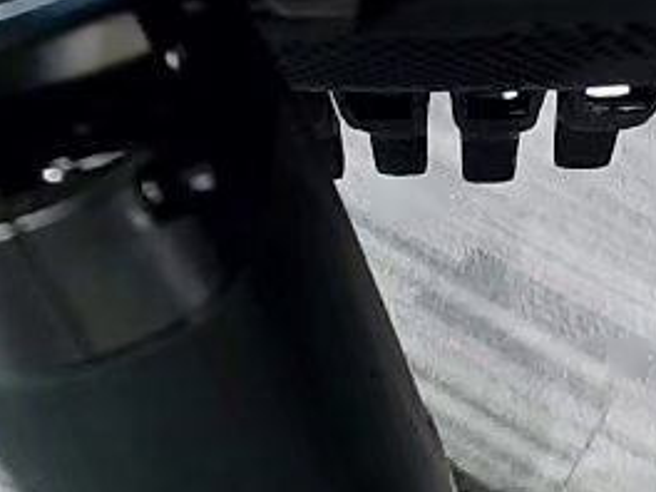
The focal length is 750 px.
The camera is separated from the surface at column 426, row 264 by 24.5 inches.
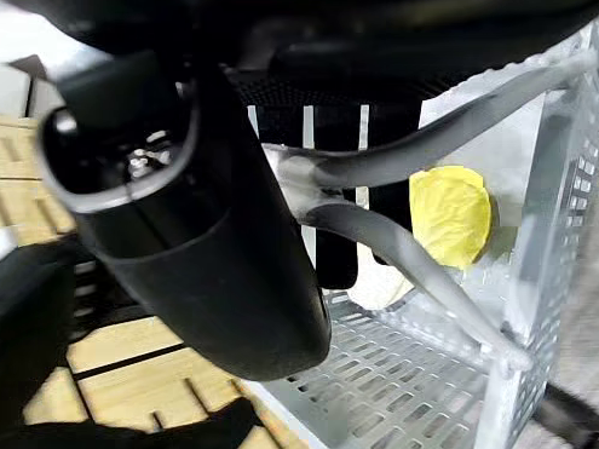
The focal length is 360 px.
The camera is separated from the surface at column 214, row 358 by 3.2 inches.
